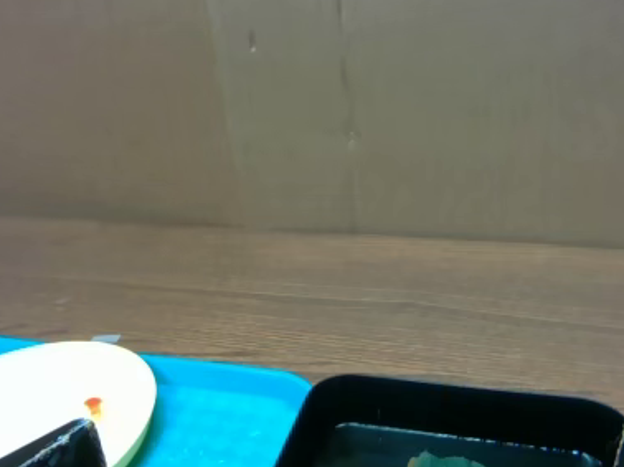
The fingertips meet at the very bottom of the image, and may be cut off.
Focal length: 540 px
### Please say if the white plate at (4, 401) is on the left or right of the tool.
left

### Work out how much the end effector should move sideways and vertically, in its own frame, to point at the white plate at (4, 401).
0.260m to the left, 0.189m down

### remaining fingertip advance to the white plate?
0.235m

